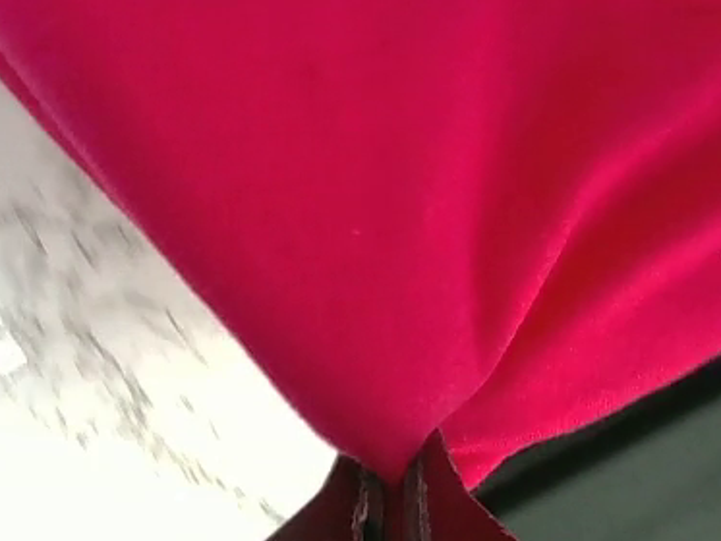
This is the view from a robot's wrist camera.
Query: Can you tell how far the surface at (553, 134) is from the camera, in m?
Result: 0.158 meters
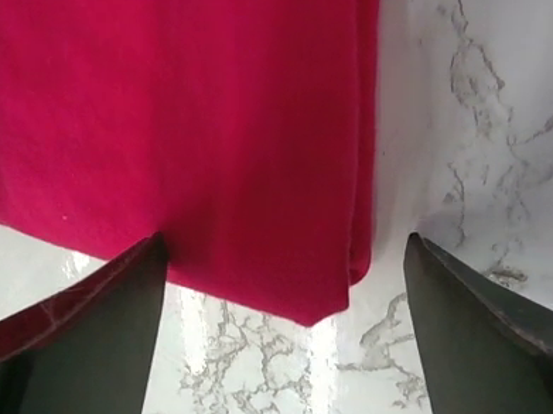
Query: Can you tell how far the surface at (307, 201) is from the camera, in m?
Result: 0.132 meters
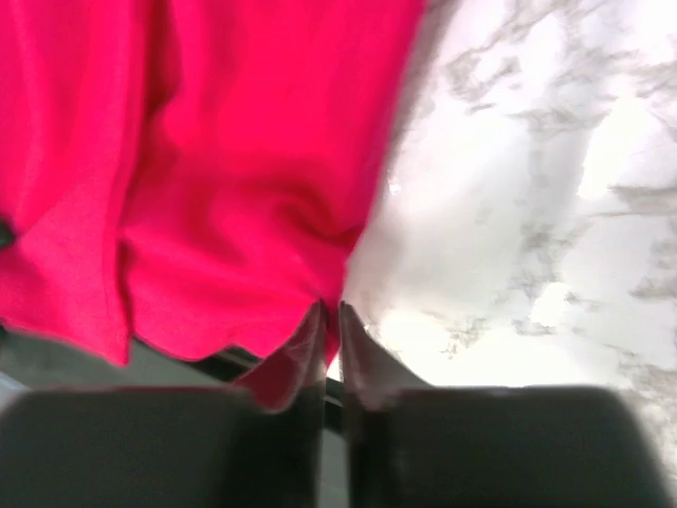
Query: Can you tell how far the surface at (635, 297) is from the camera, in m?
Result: 0.127 meters
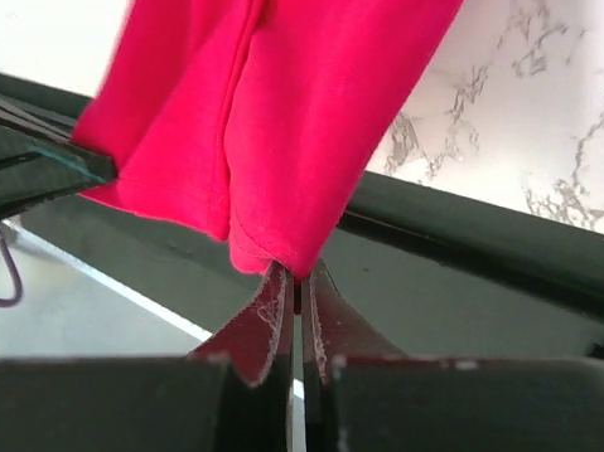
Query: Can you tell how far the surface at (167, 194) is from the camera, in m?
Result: 0.239 meters
